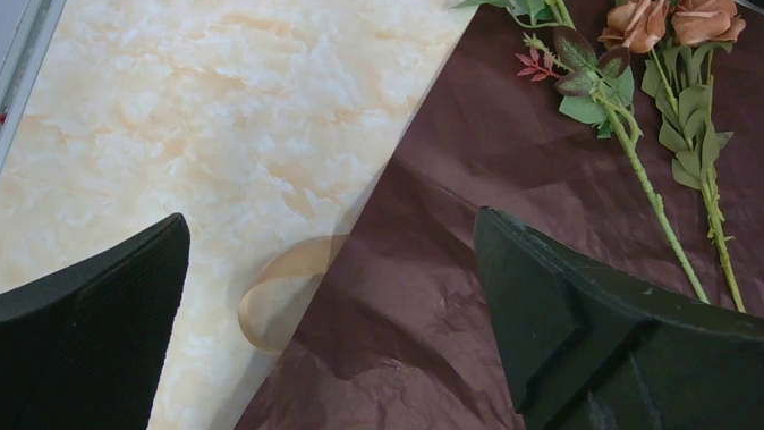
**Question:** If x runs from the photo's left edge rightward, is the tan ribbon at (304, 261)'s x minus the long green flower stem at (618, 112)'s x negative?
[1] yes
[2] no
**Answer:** 1

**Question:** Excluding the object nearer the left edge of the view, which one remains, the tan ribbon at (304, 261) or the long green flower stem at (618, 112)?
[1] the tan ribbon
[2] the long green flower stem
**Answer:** 2

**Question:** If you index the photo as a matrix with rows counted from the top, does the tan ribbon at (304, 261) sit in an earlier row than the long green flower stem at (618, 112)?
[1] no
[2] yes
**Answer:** 1

